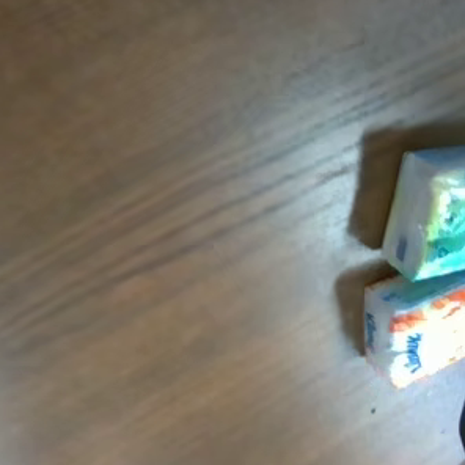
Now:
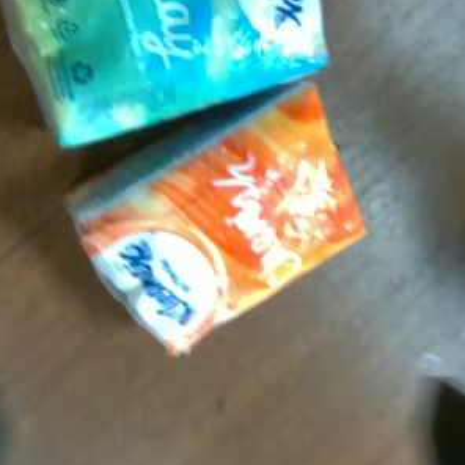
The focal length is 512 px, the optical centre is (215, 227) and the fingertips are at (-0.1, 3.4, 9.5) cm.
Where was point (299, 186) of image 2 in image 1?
out of view
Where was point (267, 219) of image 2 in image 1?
out of view
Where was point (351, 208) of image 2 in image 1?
out of view
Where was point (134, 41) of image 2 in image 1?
out of view
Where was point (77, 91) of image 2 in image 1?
[436, 259]
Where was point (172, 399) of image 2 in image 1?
[354, 402]
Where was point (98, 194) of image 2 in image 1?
[401, 298]
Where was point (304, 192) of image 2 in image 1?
out of view
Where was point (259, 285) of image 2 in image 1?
[452, 359]
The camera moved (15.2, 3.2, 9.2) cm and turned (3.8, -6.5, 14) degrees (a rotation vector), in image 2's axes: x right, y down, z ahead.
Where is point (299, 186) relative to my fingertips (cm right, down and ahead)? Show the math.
Same point in image 1: out of view, so can't triangulate
Estimated depth ≈ 14.3 cm
Right of the camera = (x - centre x) * depth / focal length = (299 - 215) * 14.3 / 512 = 2.3 cm
Down from the camera = (y - centre y) * depth / focal length = (186 - 227) * 14.3 / 512 = -1.1 cm
From the fingertips = (right, down, depth) - fingertips = (2.3, -1.1, 14.3) - (-0.1, 3.4, 9.5) = (2.4, -4.5, 4.8) cm
Would closing now pinch that exact spot? no
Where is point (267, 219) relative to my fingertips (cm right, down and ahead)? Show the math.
Same point in image 1: out of view, so can't triangulate
Estimated depth ≈ 14.2 cm
Right of the camera = (x - centre x) * depth / focal length = (267 - 215) * 14.2 / 512 = 1.4 cm
Down from the camera = (y - centre y) * depth / focal length = (219 - 227) * 14.2 / 512 = -0.2 cm
From the fingertips = (right, down, depth) - fingertips = (1.4, -0.2, 14.2) - (-0.1, 3.4, 9.5) = (1.5, -3.6, 4.7) cm
Would closing now pinch that exact spot? no
